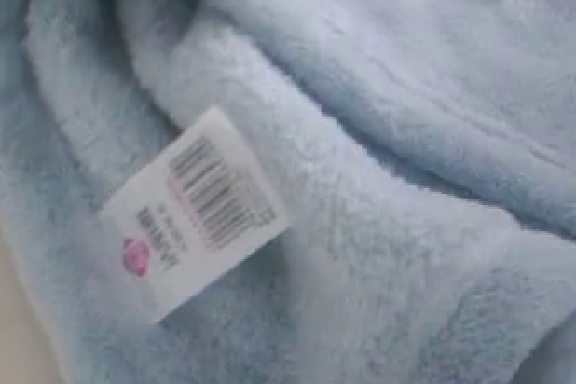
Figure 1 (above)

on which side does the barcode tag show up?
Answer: left
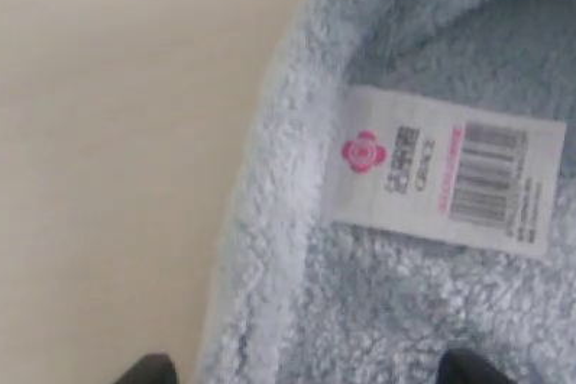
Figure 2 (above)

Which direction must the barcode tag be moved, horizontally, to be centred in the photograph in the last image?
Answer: left
